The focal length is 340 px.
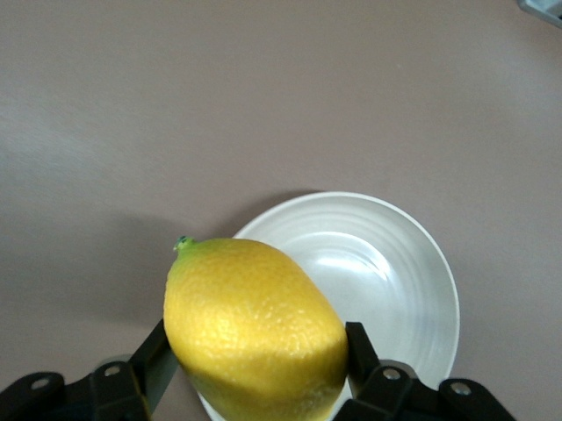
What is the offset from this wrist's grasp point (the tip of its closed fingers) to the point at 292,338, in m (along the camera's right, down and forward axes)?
(0.014, -0.018, -0.043)

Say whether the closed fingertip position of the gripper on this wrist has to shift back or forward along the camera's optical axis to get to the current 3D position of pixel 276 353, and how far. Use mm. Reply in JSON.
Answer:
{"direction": "back", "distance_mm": 46}

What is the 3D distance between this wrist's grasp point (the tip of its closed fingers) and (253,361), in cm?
4.8

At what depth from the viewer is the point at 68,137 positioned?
0.734 feet

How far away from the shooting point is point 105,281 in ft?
0.756

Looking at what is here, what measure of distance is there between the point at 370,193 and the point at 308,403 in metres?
0.182

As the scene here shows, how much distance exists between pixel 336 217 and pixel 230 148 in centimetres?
9.2

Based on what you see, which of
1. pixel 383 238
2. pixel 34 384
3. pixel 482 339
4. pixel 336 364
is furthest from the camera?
pixel 482 339

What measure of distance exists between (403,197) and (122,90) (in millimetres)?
225

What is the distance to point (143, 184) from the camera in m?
0.235

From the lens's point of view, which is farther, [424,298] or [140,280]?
[424,298]

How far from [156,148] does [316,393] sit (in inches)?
7.38

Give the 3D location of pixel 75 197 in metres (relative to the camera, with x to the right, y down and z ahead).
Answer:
(-0.139, -0.011, 0.225)

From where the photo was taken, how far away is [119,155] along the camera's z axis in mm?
231

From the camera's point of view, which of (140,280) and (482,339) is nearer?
(140,280)

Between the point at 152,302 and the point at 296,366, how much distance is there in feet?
0.499

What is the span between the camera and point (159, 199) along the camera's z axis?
0.237 metres

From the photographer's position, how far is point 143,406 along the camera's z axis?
0.281 ft

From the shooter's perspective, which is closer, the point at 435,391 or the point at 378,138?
the point at 435,391

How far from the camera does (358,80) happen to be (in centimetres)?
26.8

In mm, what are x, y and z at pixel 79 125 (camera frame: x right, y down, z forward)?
(-136, -59, 225)

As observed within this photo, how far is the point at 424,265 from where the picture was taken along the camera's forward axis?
266mm

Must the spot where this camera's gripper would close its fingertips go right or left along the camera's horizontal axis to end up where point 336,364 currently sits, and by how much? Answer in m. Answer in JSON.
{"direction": "right", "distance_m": 0.030}

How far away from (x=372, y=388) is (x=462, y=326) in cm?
23.5

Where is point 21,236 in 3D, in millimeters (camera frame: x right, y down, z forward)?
(-170, 14, 219)

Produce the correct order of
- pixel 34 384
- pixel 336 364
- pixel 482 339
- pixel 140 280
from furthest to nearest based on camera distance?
pixel 482 339 → pixel 140 280 → pixel 336 364 → pixel 34 384

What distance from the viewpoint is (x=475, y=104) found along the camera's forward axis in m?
0.293
